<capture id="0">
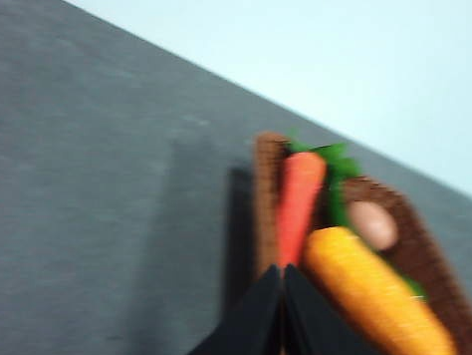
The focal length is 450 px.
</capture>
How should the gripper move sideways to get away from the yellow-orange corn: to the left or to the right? left
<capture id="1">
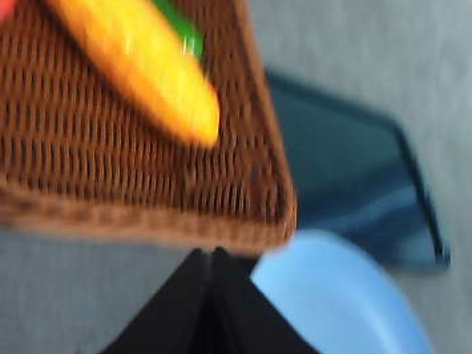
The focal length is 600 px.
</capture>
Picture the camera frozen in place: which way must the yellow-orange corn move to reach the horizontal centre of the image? right
